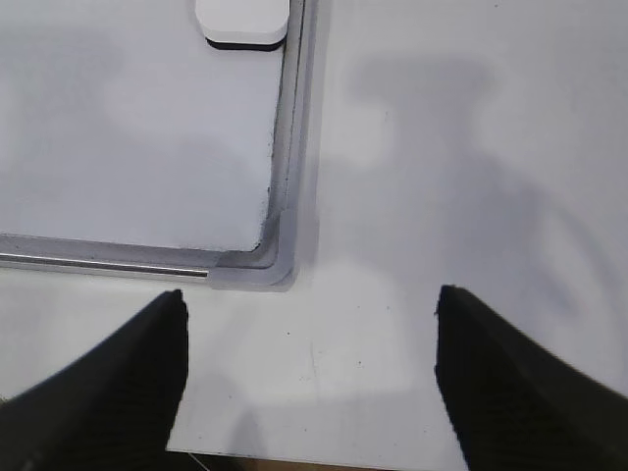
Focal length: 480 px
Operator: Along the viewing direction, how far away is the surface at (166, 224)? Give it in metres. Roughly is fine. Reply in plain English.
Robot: Somewhere near 0.29 m.
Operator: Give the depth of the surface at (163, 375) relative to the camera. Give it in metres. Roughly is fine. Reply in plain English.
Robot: The surface at (163, 375) sits about 0.10 m away.
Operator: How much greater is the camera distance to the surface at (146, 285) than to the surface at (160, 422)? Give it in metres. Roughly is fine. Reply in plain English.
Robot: It's 0.18 m farther away.
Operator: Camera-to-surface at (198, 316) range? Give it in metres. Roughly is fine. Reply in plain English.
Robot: That's 0.28 m.
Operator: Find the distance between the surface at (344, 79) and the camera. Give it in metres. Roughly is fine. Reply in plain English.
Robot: 0.35 m, roughly.
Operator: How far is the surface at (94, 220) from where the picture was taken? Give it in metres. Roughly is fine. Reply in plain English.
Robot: The camera is 0.29 m from the surface at (94, 220).
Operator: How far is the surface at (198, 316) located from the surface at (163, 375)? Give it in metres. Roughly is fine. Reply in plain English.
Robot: I'd say 0.18 m.
